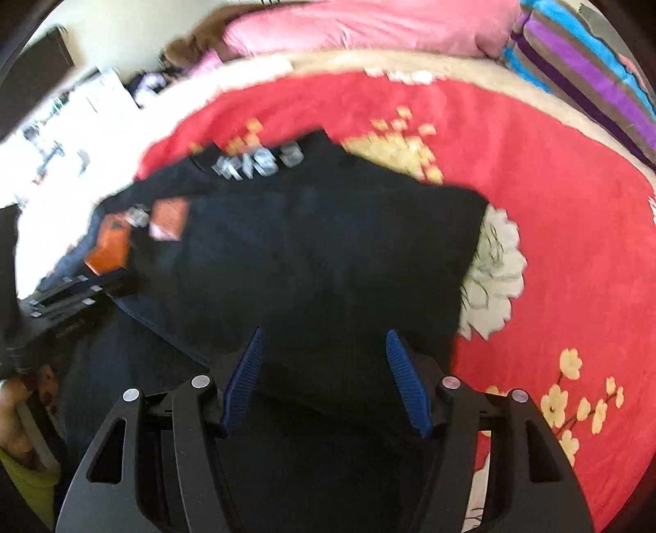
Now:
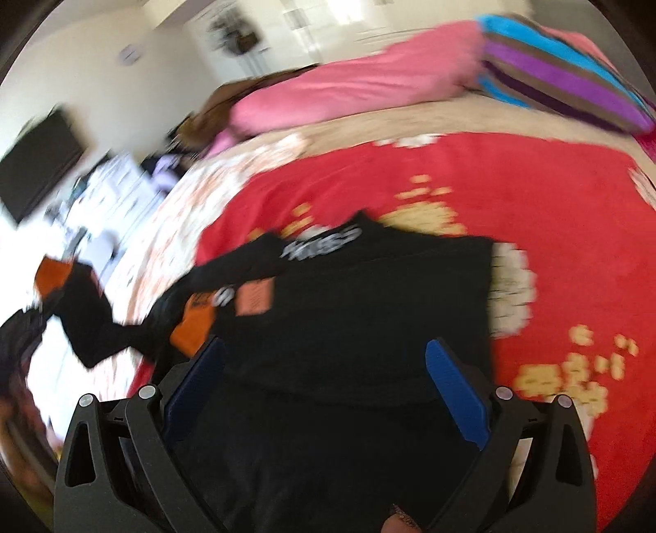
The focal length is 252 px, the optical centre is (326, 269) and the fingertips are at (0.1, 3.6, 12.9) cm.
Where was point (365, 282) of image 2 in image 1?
[294, 216]
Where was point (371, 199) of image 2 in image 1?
[340, 124]
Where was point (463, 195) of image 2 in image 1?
[453, 142]
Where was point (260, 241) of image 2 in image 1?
[198, 156]
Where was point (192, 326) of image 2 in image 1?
[105, 251]
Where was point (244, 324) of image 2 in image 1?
[153, 253]
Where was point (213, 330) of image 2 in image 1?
[125, 258]
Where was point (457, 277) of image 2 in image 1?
[424, 233]
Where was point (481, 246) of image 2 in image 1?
[464, 200]
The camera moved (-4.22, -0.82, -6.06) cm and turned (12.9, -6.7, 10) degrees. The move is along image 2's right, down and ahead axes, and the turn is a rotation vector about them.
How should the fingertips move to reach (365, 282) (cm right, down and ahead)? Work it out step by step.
In image 1: (294, 216)
Lens distortion: small
Without the rotation = (294, 216) rotated by (-12.9, 6.7, -10) degrees = (320, 277)
Shift in x = 320 - 365 = -45 px
Pixels from centre = 320 - 326 = -6 px
Depth = (focal length * move right - pixels from centre * move ahead) / shift = (252 * (-4.22) - (-6) * (-6.06)) / (-45) = (-1063.44 - 36.36) / (-45) = -1099.8 / (-45) = 24.4 cm
Right of the camera = (x - centre x) * depth / focal length = (365 - 326) * 24.4 / 252 = 3.8 cm
Down from the camera = (y - centre y) * depth / focal length = (282 - 269) * 24.4 / 252 = 1.3 cm
From the fingertips = (right, down, depth) - fingertips = (3.8, 1.3, 24.4) - (0.1, 3.6, 12.9) = (3.7, -2.3, 11.5) cm
Between the fingers? no
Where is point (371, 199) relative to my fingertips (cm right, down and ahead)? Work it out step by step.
In image 1: (340, 124)
Lens distortion: too large to triangulate
Depth: about 33.1 cm
Right of the camera: about 6.2 cm
Down from the camera: about -9.6 cm
From the fingertips = (right, down, depth) - fingertips = (6.2, -9.6, 33.1) - (0.1, 3.6, 12.9) = (6.1, -13.2, 20.2) cm
Between the fingers? no
